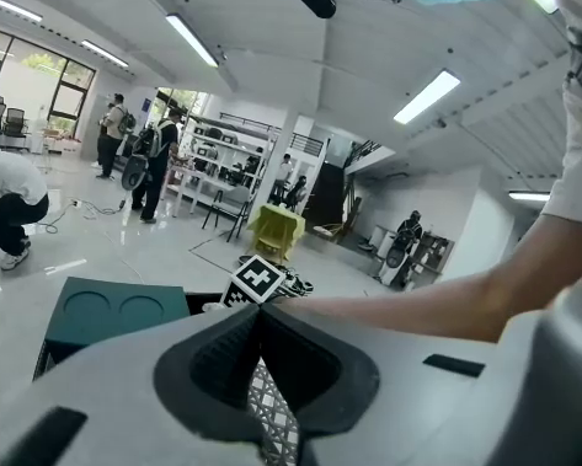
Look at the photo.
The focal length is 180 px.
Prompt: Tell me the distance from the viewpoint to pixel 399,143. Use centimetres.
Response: 337 cm

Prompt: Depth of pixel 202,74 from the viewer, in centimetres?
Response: 286 cm

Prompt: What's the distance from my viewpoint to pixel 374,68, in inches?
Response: 70 in

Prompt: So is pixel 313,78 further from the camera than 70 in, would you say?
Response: yep

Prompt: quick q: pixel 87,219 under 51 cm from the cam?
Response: nope

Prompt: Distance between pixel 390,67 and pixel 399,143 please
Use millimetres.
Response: 1990 mm

